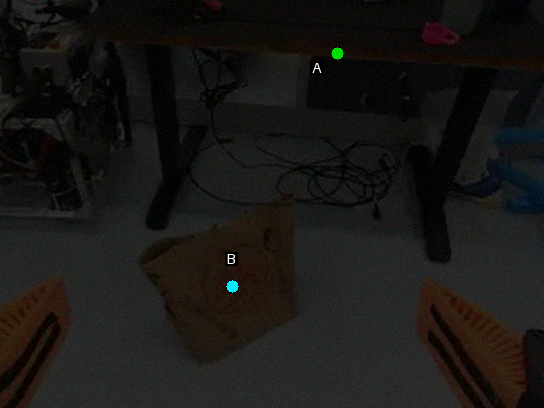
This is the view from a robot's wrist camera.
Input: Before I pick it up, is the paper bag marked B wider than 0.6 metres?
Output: No.
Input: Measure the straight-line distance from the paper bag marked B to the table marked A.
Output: Roughly 0.580 metres.
